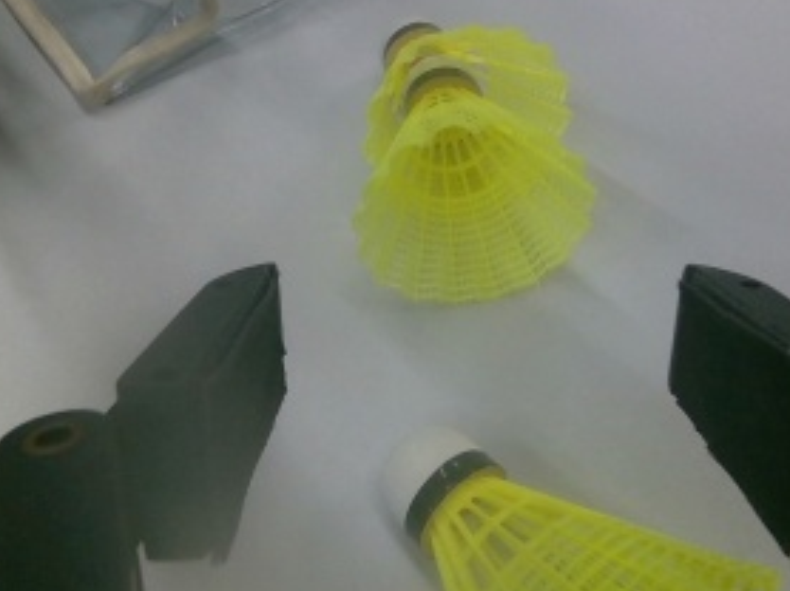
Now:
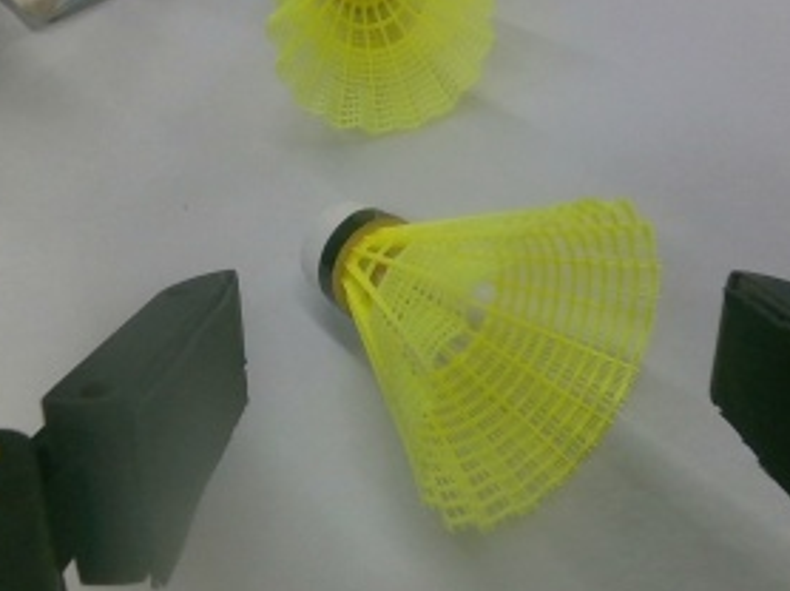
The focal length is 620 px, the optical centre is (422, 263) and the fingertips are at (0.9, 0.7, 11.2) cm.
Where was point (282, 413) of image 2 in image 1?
out of view
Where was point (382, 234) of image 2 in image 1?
[489, 484]
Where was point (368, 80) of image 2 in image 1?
[446, 237]
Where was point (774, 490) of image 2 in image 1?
out of view
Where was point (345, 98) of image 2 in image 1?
[423, 261]
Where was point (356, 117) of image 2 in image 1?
[434, 287]
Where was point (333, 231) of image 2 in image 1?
[427, 480]
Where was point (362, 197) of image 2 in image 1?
[445, 396]
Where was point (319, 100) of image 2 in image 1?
[397, 270]
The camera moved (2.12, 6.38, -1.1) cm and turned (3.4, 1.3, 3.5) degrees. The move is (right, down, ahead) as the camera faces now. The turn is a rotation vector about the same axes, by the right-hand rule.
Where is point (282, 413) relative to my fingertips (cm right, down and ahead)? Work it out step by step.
In image 1: out of view, so can't triangulate
Depth ≈ 14.9 cm
Right of the camera = (x - centre x) × depth / focal length = (282 - 422) × 14.9 / 620 = -3.4 cm
Down from the camera = (y - centre y) × depth / focal length = (413 - 263) × 14.9 / 620 = 3.6 cm
From the fingertips = (right, down, depth) - fingertips = (-3.4, 3.6, 14.9) - (0.9, 0.7, 11.2) = (-4.3, 2.9, 3.7) cm
Is that point where the fingertips would close? no
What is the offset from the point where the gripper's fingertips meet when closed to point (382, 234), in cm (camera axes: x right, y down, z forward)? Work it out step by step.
In image 1: (489, 484)
Lens distortion: small
Corrected for the turn = (489, 484) rotated by (-3.4, -1.3, -3.5) degrees = (491, 522)
Disparity in y = 522 - 234 = 288 px
Pixels from centre = 522 - 263 = 259 px
Depth = (focal length × move down - pixels from centre × move ahead) / disparity = (620 × 6.38 - 259 × (-1.1)) / 288 = (3955.6 - (-284.9)) / 288 = 4240.5 / 288 = 14.7 cm
Right of the camera = (x - centre x) × depth / focal length = (382 - 422) × 14.7 / 620 = -0.9 cm
Down from the camera = (y - centre y) × depth / focal length = (234 - 263) × 14.7 / 620 = -0.7 cm
From the fingertips = (right, down, depth) - fingertips = (-0.9, -0.7, 14.7) - (0.9, 0.7, 11.2) = (-1.8, -1.4, 3.5) cm
Is that point where the fingertips would close? no
